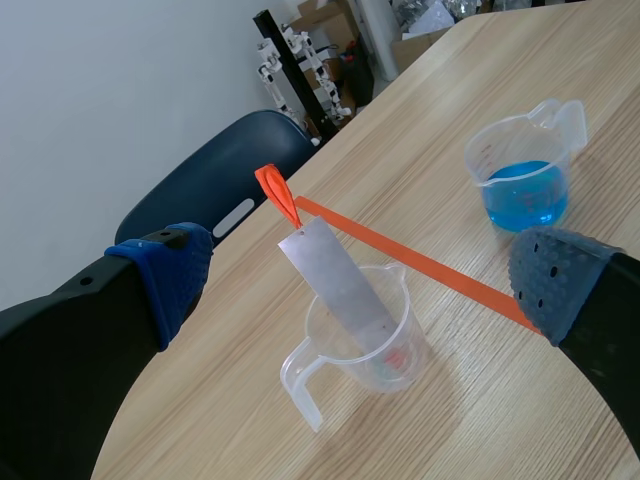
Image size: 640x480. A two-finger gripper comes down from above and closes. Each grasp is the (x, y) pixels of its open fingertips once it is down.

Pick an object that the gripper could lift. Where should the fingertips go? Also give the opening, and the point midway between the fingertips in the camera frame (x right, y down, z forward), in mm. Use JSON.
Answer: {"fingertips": [[275, 216], [295, 180]], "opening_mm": 42, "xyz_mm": [-31, -41, 325]}

